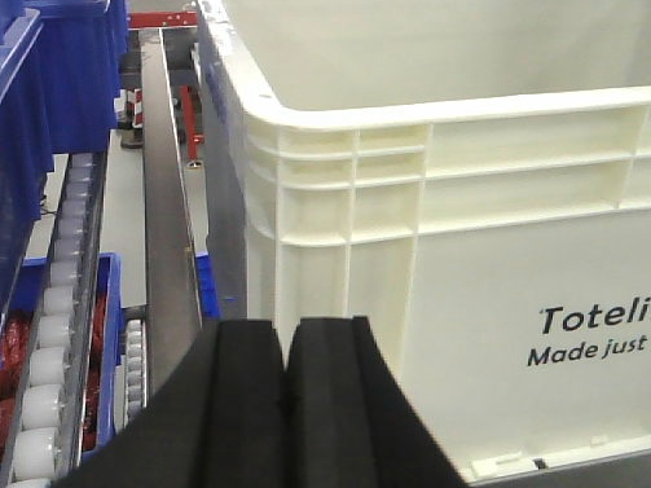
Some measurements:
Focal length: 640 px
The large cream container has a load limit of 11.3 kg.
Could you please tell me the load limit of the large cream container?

The load limit of the large cream container is 11.3 kg.

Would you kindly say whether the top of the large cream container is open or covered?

Open at the top

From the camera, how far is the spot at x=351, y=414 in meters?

0.090

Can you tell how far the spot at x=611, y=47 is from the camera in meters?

0.548

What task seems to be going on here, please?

Handling a plastic tote

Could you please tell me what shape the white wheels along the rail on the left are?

They are short, rounded cylinders.

